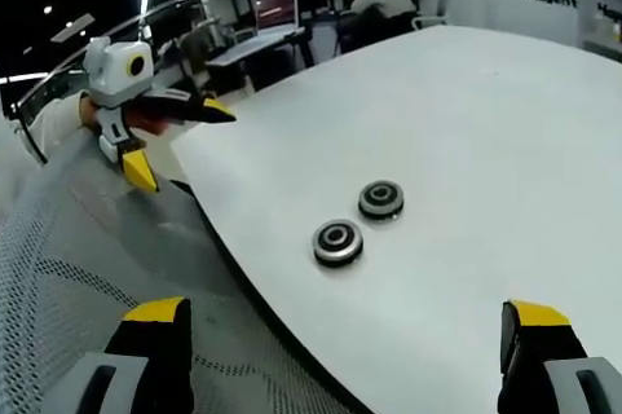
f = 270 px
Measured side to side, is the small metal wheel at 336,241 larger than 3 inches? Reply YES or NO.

NO

